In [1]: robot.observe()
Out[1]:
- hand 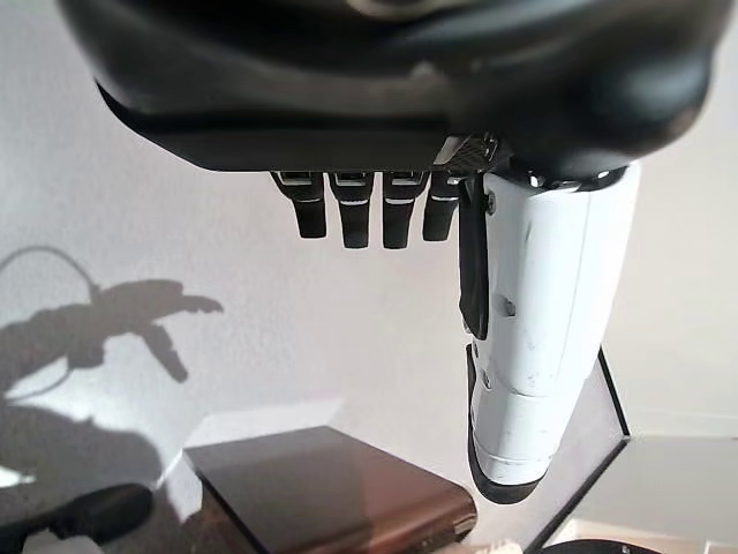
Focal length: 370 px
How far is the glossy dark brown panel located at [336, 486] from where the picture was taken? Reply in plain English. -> I'd say 475 millimeters.
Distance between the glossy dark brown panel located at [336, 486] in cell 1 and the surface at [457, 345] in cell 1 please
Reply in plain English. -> Estimated: 646 millimeters.
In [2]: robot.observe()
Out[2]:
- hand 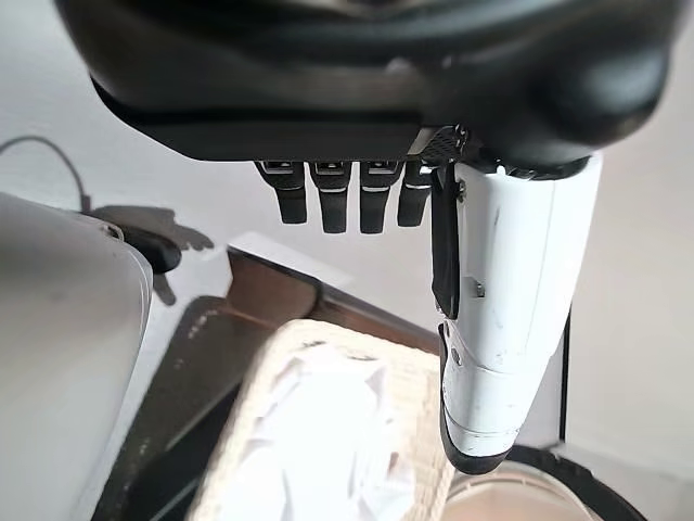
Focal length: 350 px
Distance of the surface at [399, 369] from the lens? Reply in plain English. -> 433 millimeters or so.
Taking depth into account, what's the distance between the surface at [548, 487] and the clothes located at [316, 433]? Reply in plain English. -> About 447 millimeters, straight-line.
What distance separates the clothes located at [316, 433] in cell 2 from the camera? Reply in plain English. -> Estimated at 368 millimeters.
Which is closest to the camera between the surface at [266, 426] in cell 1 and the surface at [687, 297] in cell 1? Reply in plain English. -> Closer: the surface at [266, 426] in cell 1
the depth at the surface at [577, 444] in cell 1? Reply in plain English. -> I'd estimate 1313 millimeters.
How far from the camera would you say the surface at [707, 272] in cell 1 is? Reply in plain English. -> It's 1210 millimeters away.
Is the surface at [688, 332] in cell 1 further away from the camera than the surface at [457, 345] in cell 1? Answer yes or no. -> Yes
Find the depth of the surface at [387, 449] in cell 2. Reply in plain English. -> Roughly 455 millimeters.
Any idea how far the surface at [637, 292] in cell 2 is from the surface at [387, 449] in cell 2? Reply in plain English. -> About 1340 millimeters, straight-line.
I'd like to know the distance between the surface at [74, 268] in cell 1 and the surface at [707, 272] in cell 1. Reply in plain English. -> Just about 1661 millimeters.
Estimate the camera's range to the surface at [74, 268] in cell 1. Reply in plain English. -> Depth: 573 millimeters.
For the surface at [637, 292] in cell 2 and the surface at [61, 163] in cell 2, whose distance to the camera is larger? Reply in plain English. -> The farther one is the surface at [637, 292] in cell 2.
